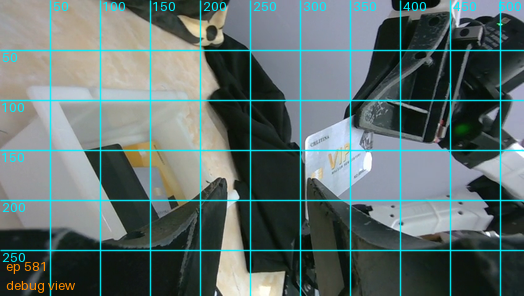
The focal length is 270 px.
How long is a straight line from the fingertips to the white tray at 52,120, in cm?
11.7
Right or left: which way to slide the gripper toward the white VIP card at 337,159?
right
